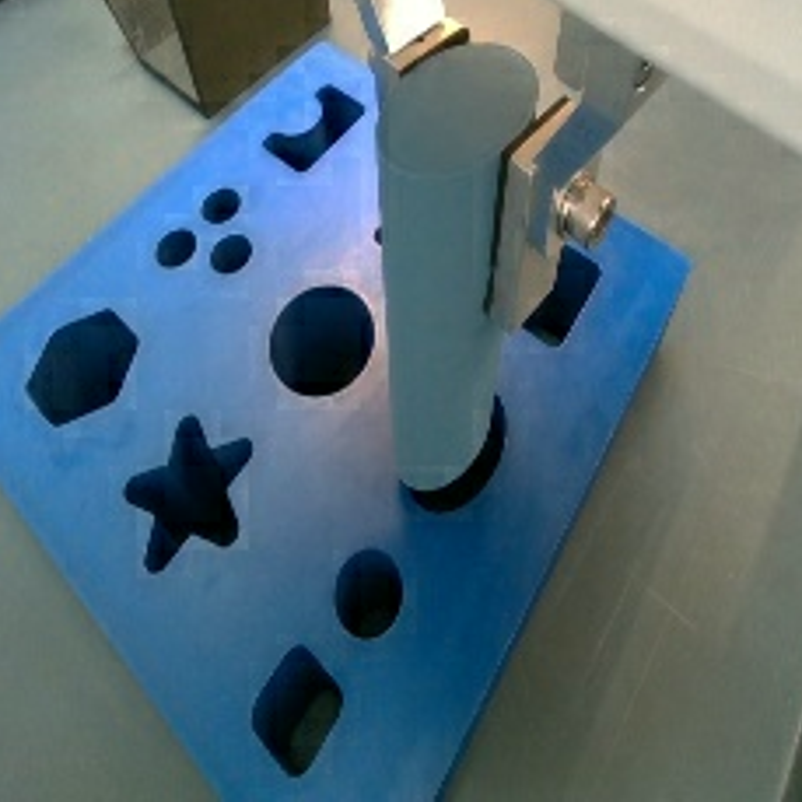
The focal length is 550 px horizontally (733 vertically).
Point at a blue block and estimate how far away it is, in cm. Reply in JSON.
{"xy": [257, 625], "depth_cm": 17.5}
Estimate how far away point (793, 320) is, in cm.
29.0
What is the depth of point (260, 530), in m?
0.189
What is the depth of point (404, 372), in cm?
14.8
